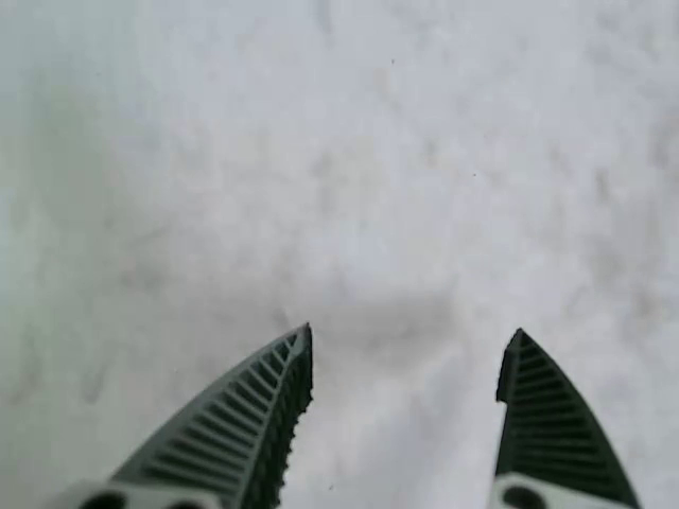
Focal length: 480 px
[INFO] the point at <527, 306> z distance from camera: 12.5 centimeters
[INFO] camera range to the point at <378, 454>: 13.1 centimeters
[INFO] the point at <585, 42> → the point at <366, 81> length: 5.4 centimeters
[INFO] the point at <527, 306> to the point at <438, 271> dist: 2.4 centimeters
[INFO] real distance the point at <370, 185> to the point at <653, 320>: 7.9 centimeters
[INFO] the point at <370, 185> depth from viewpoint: 12.7 centimeters
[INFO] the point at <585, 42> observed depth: 11.8 centimeters
